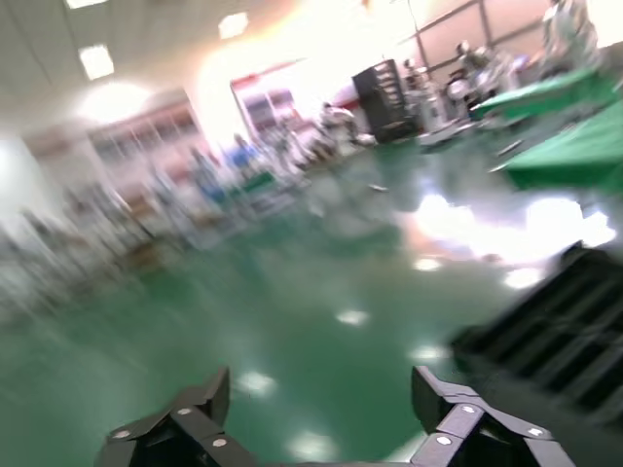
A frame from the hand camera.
The straight-line distance between the surface at 179,291 and the surface at 394,234 is 8.4 ft.
Depth comparison of the surface at 608,98 and the surface at 179,291: the farther is the surface at 179,291.
Out of the surface at 535,321 and the surface at 394,234, the one further from the camera is the surface at 394,234.
Checking the surface at 503,251 against the surface at 261,279, the one with less depth is the surface at 503,251.
The surface at 231,35 sits 22.8 ft from the camera.
Taking depth into account, the surface at 503,251 and the surface at 231,35 are 21.1 ft apart.
